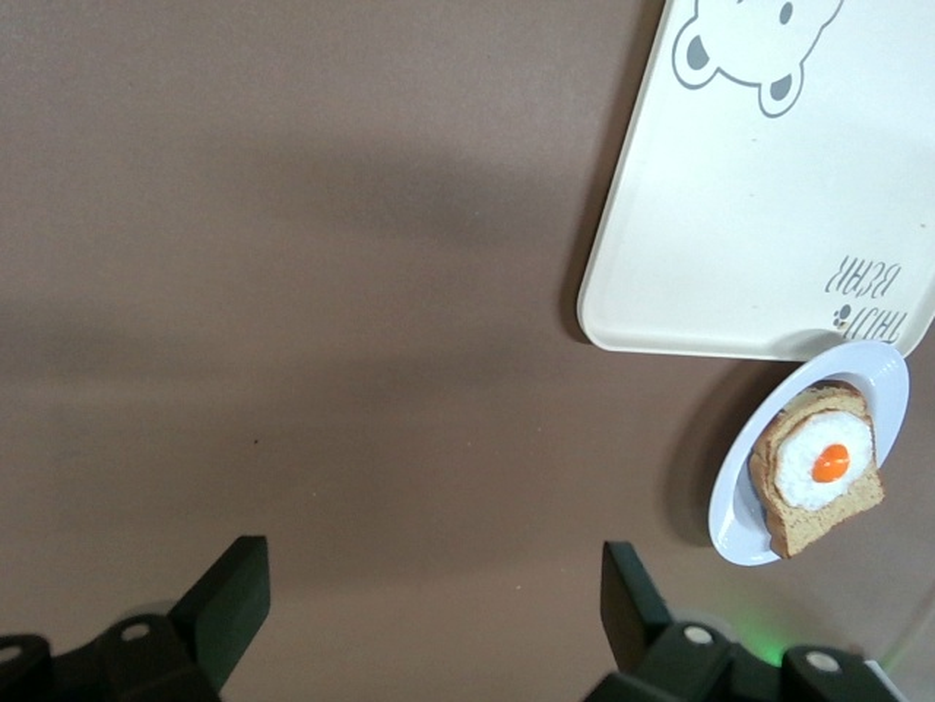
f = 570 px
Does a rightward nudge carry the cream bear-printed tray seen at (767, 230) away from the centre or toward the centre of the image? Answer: away from the centre
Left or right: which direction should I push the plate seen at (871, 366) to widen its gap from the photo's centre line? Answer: right
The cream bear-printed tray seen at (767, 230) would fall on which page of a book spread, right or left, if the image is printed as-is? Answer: right
